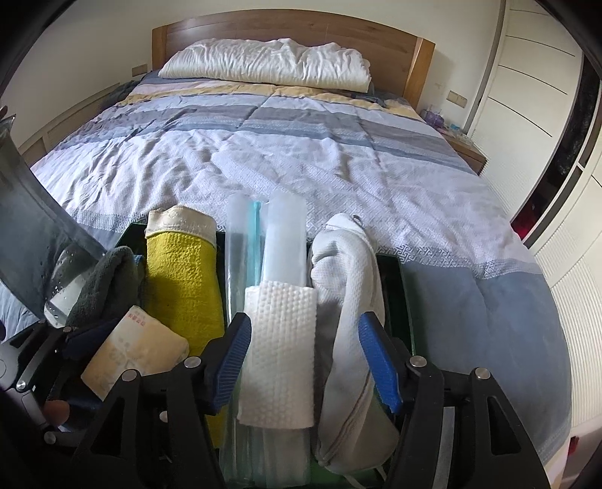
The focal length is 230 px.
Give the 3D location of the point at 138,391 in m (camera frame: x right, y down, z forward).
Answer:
(-0.059, 0.047, 0.056)

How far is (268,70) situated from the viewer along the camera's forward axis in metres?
0.753

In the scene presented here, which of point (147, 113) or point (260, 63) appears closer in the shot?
point (147, 113)

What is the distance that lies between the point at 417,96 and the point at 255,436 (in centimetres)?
164.2

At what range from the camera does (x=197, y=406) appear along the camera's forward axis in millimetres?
56

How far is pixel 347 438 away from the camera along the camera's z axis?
11.3cm

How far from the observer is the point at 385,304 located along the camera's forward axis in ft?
0.715

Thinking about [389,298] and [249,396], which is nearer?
[249,396]

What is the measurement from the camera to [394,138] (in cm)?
54.2

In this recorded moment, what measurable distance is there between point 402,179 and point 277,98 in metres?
0.621

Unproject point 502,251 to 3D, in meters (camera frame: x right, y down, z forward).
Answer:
(0.335, -0.009, 0.291)

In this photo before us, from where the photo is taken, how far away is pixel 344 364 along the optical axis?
0.132 m

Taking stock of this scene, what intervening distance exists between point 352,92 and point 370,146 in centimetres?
61.6

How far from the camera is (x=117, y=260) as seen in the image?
5.33 inches

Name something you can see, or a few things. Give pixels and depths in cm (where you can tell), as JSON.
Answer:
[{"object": "bumpy white cloth", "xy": [280, 346], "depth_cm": 14.2}, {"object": "white pouch", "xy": [346, 286]}]

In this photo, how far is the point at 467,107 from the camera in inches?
43.43

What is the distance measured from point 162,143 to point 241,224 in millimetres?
375
